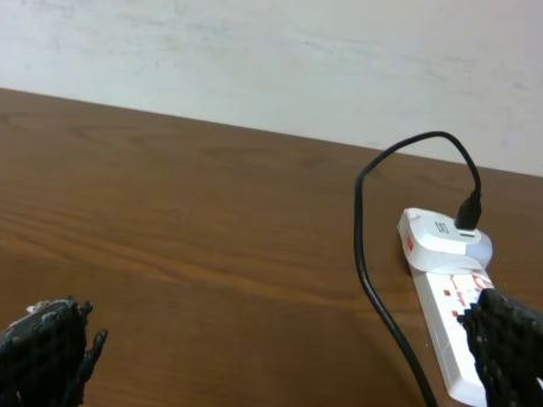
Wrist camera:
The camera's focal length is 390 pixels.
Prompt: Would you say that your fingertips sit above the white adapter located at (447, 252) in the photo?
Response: no

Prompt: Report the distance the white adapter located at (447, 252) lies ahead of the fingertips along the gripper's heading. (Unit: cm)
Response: 20.5 centimetres

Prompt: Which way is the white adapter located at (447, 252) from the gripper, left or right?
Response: right

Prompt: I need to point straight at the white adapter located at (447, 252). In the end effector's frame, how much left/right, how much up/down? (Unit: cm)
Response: right 15.1 centimetres, down 11.2 centimetres

